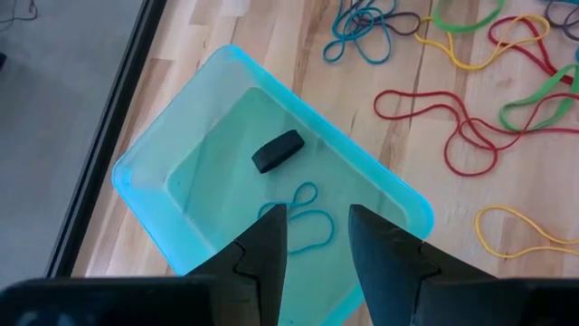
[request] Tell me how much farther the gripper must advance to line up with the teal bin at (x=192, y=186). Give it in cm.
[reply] 21.6
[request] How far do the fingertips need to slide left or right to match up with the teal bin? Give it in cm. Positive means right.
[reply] -12.8
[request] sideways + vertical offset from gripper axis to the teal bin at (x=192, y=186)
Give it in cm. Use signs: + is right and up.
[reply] (-12.8, -8.4)
